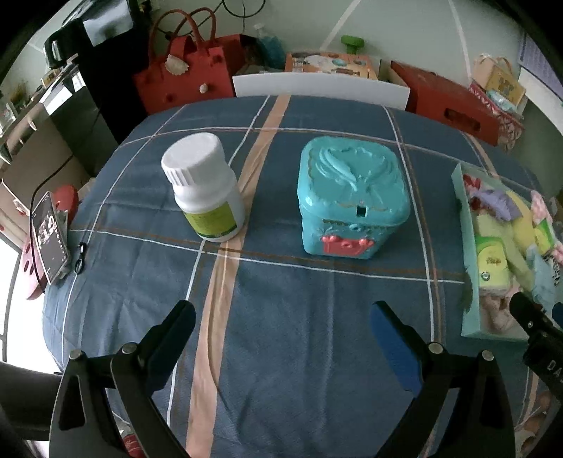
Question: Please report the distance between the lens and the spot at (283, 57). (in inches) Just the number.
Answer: 19.4

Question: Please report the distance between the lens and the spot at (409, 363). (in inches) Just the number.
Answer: 2.4

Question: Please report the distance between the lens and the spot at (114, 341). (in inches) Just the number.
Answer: 6.6

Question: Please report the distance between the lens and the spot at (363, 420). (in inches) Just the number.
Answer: 4.9

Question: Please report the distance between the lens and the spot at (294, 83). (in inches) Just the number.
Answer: 14.9

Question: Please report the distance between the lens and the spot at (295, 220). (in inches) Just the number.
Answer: 8.8

